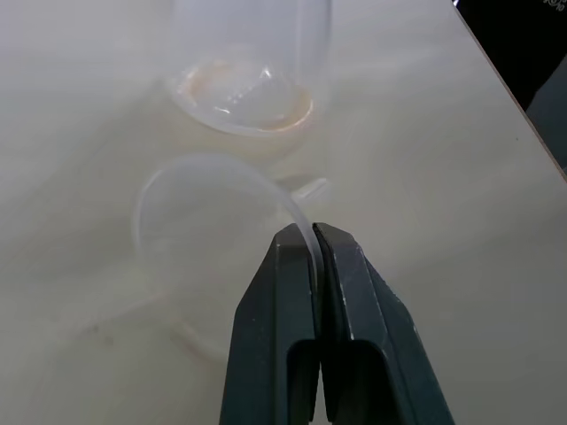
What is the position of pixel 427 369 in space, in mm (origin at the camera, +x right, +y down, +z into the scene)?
(24, 26, 58)

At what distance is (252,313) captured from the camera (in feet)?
0.211

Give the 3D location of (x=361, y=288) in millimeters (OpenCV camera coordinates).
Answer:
(15, 14, 67)

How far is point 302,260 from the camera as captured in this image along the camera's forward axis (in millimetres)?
72

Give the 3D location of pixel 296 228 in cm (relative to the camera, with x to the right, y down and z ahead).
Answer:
(0.3, 0.4, 8.6)

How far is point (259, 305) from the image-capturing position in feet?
0.214

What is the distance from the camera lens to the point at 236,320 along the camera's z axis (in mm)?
64

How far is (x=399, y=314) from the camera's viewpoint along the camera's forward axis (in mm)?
64

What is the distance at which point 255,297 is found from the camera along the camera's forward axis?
0.067 metres

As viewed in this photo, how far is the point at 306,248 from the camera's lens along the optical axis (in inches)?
2.98

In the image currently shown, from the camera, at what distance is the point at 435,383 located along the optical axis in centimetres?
5.6

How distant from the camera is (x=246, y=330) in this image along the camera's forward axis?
62 mm
